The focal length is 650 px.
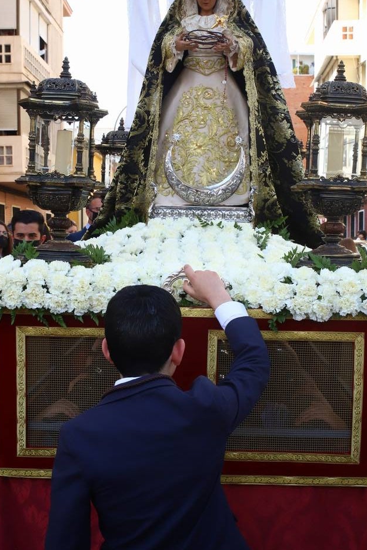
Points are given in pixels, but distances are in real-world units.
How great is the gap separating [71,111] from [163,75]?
1176mm

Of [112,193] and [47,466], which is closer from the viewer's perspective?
[47,466]

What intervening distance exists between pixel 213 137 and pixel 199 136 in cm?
9

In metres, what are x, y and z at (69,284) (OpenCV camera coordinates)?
(-0.41, 0.03, 2.33)

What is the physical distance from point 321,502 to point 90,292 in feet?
3.77

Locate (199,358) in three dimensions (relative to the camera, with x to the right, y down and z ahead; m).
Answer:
(0.06, 0.30, 2.34)

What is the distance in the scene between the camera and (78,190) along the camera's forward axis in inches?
111

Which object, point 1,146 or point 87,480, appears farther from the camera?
point 1,146

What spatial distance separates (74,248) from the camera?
8.86 feet

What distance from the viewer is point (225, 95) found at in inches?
151

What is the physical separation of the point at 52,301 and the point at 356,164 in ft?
4.53

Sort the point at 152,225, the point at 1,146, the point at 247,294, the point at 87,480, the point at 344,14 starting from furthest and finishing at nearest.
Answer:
the point at 344,14
the point at 1,146
the point at 152,225
the point at 247,294
the point at 87,480

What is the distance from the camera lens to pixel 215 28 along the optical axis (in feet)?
12.0

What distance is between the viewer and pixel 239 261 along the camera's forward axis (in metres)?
2.57

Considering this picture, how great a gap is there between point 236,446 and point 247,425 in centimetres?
9

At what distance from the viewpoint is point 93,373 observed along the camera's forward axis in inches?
94.3

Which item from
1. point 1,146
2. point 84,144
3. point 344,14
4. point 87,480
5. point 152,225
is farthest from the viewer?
point 344,14

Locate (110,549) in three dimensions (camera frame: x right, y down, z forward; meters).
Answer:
(-0.17, 0.66, 1.55)

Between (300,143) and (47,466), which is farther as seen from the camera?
(300,143)

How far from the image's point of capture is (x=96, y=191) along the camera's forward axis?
6.16 meters

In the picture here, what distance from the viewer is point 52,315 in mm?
2366

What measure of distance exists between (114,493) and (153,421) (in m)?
0.19

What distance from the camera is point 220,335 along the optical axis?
7.64 feet
